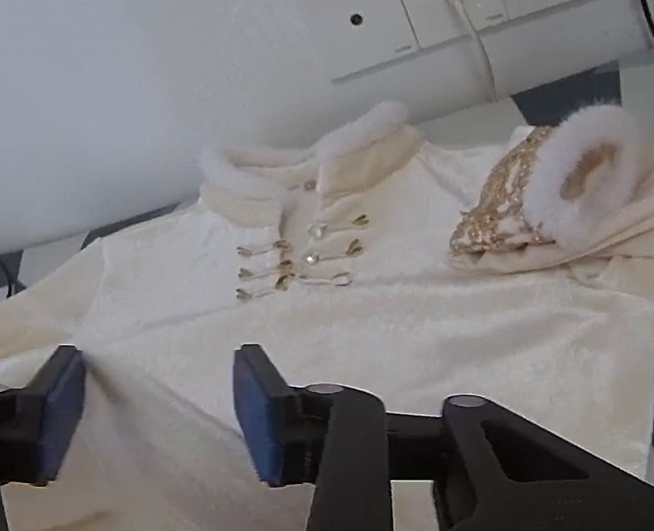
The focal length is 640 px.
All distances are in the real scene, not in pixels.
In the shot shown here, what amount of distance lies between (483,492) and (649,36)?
0.578 m

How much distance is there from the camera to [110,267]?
1.789ft

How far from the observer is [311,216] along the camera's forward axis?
49.9cm

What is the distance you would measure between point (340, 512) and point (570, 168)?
1.022 feet

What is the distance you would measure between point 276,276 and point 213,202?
11.5 centimetres

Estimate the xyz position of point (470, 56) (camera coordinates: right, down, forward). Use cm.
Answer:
(13.3, -17.7, 53.9)

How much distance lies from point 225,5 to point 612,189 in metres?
0.351

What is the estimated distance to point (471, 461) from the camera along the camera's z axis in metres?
0.079

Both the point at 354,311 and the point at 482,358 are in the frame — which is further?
the point at 354,311

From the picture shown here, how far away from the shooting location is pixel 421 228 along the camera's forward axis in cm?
44.6

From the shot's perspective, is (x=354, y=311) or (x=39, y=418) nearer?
(x=39, y=418)

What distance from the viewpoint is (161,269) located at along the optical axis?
0.522m

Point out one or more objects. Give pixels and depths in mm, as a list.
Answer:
- garment (276, 295): 442 mm
- fur collar (363, 126): 477 mm

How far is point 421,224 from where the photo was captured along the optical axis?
0.450 m

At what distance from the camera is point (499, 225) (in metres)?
0.359

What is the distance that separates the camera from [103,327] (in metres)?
0.491

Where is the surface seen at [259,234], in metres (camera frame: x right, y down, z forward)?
(-0.052, -0.024, 0.502)

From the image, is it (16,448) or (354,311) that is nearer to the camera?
(16,448)
